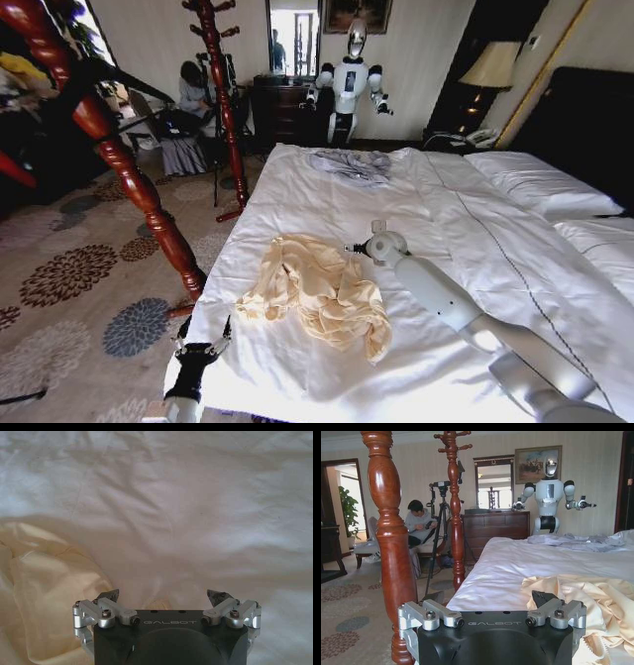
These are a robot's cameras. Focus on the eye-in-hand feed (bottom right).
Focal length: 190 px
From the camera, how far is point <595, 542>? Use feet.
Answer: 4.0 feet
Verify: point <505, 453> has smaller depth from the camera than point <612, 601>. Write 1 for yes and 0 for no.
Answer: 0
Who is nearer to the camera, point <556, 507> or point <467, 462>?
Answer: Point <556, 507>
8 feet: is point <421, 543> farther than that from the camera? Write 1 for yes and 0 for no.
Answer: 1
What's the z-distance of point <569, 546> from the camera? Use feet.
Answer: 4.1 feet
